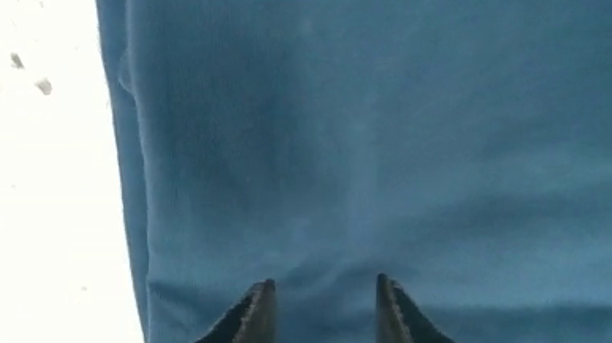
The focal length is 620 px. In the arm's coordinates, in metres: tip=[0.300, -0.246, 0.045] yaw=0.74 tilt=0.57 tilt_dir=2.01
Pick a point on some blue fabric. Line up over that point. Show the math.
Blue fabric: pixel (467, 67)
Spot straight below the gripper: (308, 261)
Error right in the picture ~ 0.037 m
Error up in the picture ~ 0.052 m
Picture right, in the arm's axes = (cos(yaw), sin(yaw)) = (cos(0.74), sin(0.74)) = (0.738, 0.674)
Picture up, in the arm's axes = (-sin(yaw), cos(yaw)) = (-0.674, 0.738)
Move = error right * picture right + error up * picture up = 0.037 * (0.738, 0.674) + 0.052 * (-0.674, 0.738) = (-0.008, 0.063) m
New position = tip + move = (0.300, -0.246) + (-0.008, 0.063) = (0.292, -0.183) m
Distance to move = sqrt((-0.008)**2 + 0.063**2) = 0.064 m
Already lined up (within 0.02 m)? 0.064 >= 0.02, so no
